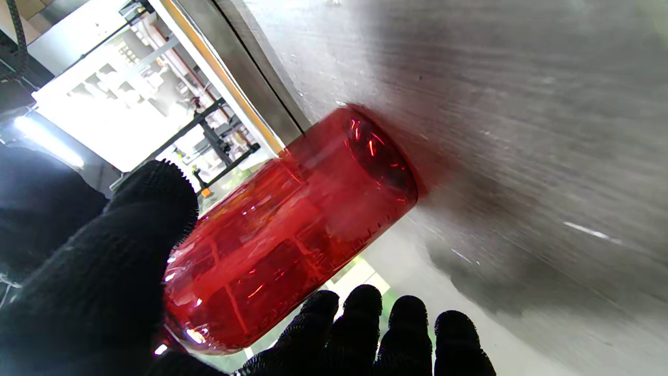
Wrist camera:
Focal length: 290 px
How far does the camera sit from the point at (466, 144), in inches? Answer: 2.8 in.
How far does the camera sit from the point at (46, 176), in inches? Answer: 9.0 in.
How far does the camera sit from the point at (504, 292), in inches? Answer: 4.5 in.
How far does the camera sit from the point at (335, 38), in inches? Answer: 3.5 in.
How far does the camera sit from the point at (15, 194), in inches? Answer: 8.2 in.
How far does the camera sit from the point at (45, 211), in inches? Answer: 8.7 in.
